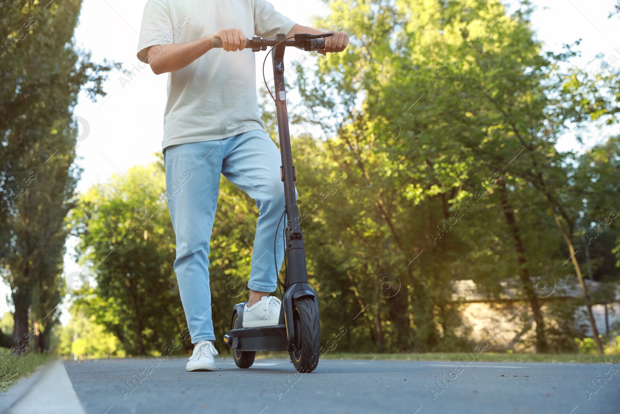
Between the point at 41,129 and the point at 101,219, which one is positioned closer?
the point at 41,129

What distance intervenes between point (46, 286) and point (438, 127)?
20.4m

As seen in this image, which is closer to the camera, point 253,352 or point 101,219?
point 253,352

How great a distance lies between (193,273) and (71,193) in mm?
24215

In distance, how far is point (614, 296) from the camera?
17312 mm

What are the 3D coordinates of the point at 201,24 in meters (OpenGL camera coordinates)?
(-0.73, 1.22, -3.53)

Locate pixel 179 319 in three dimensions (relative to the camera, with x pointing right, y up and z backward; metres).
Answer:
(-8.75, -7.54, -35.44)

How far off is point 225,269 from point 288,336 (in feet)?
82.7

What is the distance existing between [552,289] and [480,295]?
8.32 ft

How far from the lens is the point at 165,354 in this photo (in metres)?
28.0

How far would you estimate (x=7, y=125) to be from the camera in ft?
34.9

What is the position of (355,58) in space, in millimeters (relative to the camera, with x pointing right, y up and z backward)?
(1826, 6003, -21297)

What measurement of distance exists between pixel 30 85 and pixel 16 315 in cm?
1404

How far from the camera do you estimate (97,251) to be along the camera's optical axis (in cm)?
3494

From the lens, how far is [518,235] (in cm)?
1894

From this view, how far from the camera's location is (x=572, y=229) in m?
16.7

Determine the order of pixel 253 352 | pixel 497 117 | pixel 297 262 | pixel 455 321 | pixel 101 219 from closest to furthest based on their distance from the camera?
1. pixel 297 262
2. pixel 253 352
3. pixel 497 117
4. pixel 455 321
5. pixel 101 219

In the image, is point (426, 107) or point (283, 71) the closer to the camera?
point (283, 71)

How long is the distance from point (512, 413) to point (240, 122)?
253cm

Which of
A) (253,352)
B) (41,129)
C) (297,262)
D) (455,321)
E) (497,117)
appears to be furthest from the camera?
(455,321)

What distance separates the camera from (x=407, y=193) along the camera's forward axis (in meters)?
16.9

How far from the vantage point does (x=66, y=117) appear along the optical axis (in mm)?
14344

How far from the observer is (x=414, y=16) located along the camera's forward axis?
25297mm
